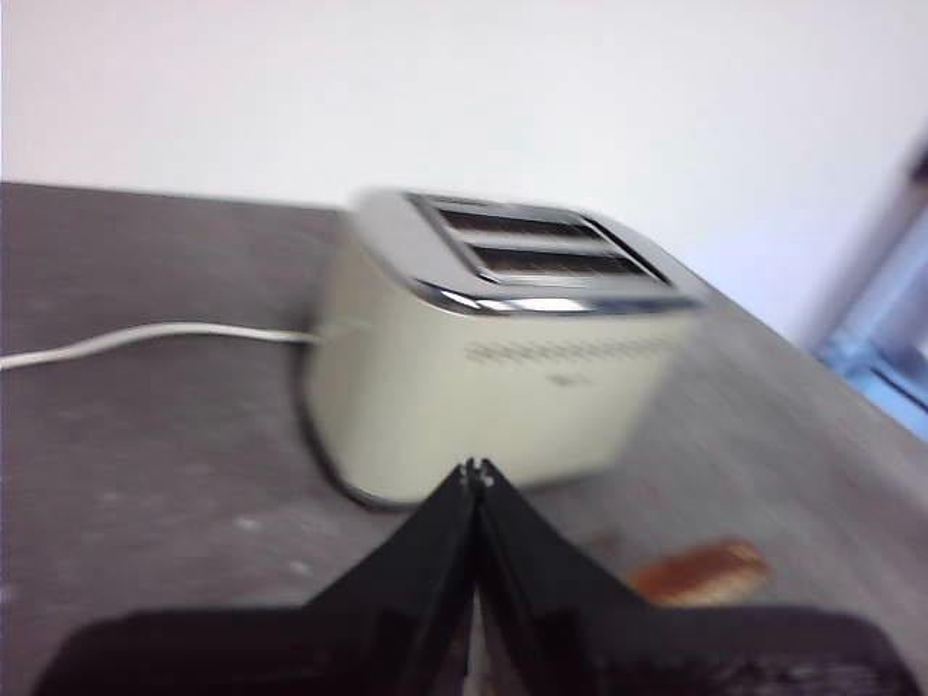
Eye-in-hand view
the toaster @ <511, 334> left or right of hand: Right.
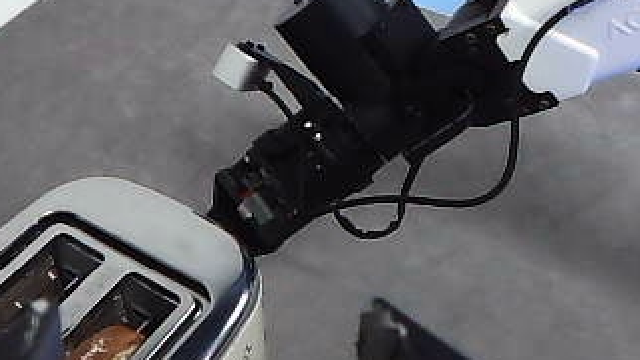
the bread @ <104, 353> left or right of hand: Left.
